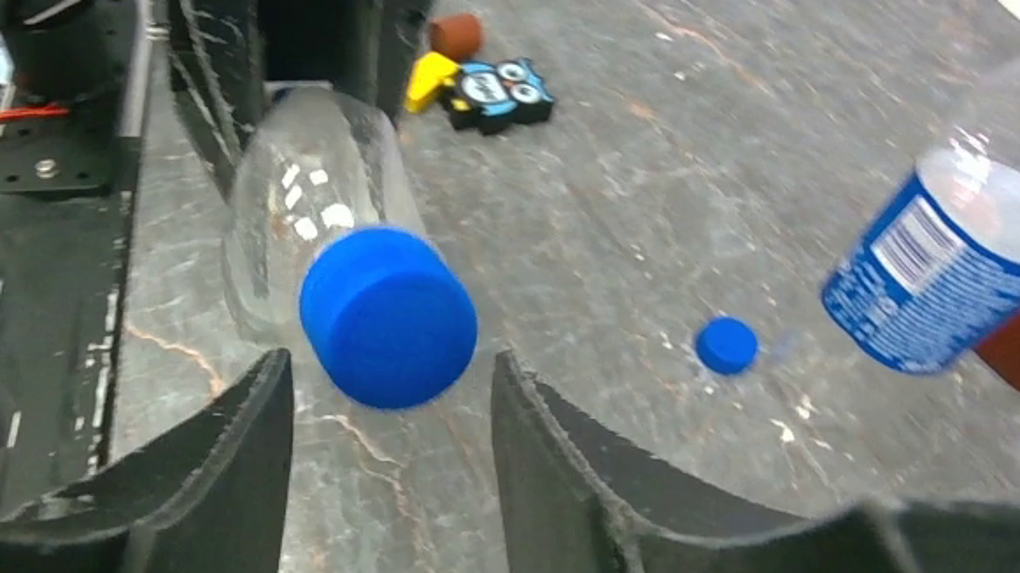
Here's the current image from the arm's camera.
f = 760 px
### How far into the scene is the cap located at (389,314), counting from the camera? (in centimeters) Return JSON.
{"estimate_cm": 13.3}

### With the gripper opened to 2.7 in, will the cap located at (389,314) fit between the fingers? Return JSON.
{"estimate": true}

